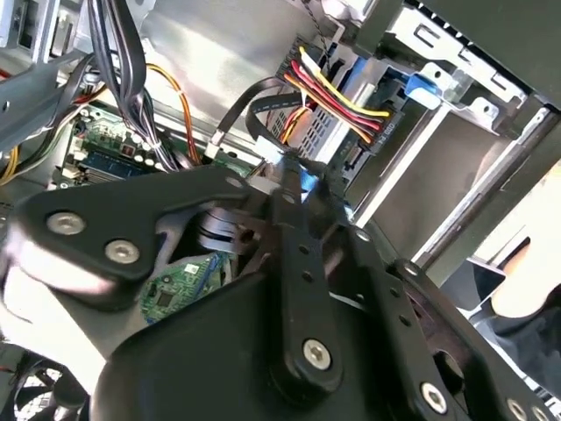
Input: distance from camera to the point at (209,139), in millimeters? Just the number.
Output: 318
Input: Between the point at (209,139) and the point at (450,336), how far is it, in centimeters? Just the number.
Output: 26.8
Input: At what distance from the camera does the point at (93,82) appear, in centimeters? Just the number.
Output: 24.2
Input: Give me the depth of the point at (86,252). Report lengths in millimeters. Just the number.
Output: 64
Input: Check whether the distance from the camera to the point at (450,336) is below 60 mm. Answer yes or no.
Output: no
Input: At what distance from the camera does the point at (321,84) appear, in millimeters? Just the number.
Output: 168
